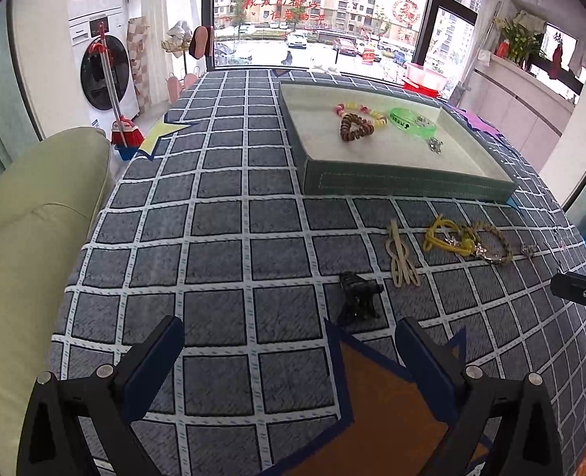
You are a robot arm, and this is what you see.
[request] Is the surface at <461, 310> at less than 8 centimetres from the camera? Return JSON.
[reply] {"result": false}
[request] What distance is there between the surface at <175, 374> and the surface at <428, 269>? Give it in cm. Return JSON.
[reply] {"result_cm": 18.1}
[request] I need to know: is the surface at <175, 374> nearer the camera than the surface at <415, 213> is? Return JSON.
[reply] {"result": true}
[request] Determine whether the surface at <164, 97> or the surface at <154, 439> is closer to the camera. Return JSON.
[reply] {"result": "surface at <154, 439>"}
